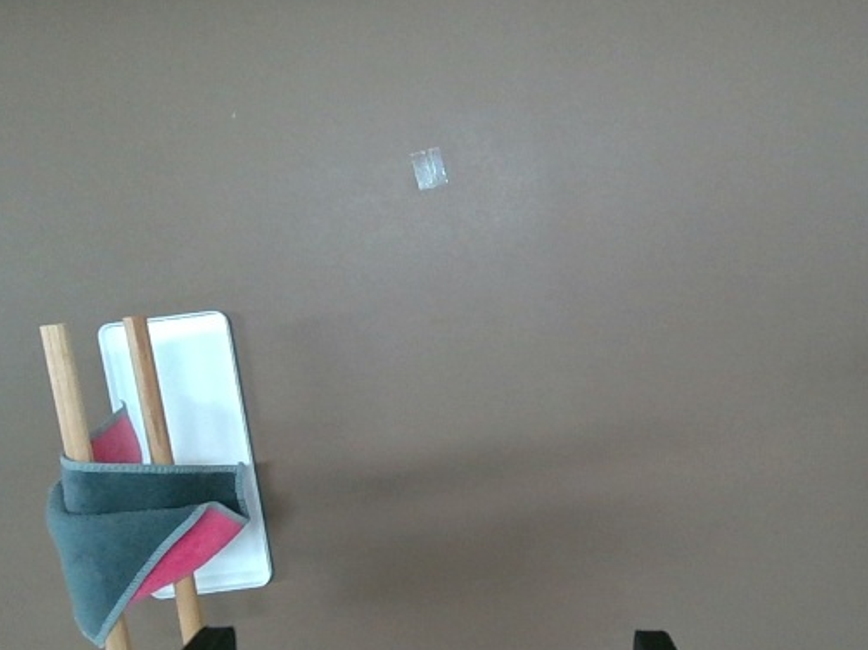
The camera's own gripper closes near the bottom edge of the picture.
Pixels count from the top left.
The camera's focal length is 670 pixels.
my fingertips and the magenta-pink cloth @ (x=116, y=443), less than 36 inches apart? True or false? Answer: True.
